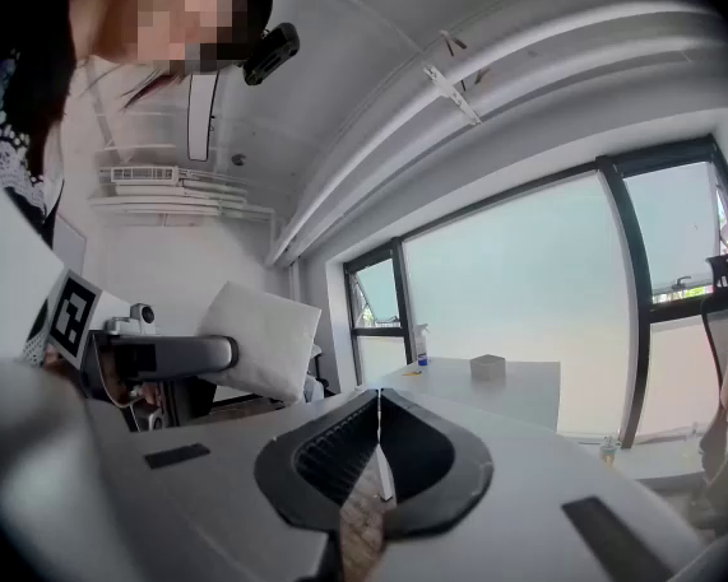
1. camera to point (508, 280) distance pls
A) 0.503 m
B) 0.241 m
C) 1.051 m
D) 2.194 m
C)
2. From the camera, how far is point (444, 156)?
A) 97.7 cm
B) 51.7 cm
A)
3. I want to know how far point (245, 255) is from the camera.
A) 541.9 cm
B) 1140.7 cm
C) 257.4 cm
C)
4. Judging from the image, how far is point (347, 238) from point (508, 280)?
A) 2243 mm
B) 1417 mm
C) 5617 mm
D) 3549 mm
B)
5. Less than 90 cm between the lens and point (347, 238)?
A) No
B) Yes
A)
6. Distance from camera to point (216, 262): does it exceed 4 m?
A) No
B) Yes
A)
